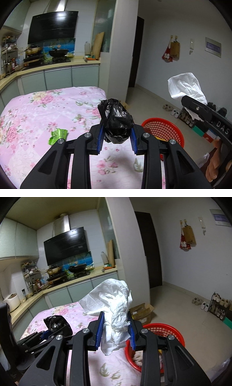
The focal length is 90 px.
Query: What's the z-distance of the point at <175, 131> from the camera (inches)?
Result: 12.6
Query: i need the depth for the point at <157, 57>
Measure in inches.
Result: 69.6
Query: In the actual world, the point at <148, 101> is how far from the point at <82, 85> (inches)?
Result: 54.6
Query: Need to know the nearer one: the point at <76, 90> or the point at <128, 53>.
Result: point at <76, 90>
